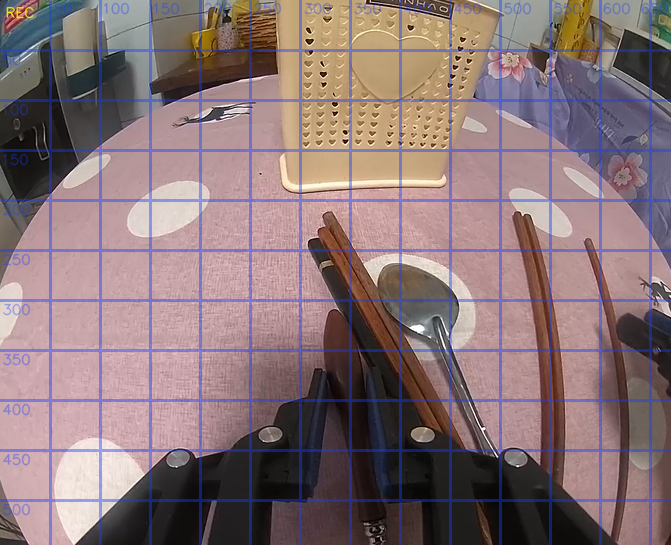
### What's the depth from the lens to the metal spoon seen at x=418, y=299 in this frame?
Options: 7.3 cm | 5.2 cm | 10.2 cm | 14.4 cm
14.4 cm

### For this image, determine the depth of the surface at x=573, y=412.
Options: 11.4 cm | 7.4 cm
11.4 cm

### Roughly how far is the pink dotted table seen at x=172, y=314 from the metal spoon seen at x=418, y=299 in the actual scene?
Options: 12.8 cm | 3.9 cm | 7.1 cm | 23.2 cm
12.8 cm

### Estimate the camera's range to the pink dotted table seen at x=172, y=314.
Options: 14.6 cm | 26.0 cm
14.6 cm

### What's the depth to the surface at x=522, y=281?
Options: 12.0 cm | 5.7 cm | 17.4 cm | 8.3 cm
17.4 cm

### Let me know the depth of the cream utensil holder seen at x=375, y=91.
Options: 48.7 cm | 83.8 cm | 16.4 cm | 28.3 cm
16.4 cm

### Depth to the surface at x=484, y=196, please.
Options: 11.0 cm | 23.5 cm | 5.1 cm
23.5 cm

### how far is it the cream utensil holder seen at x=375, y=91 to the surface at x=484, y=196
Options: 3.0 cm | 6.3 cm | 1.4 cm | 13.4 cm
13.4 cm

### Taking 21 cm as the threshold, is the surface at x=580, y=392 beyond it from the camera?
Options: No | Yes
No

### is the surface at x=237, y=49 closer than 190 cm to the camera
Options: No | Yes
Yes

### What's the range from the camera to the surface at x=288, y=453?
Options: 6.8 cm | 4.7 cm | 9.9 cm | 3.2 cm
6.8 cm

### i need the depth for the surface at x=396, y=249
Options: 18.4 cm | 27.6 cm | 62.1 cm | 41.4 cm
18.4 cm

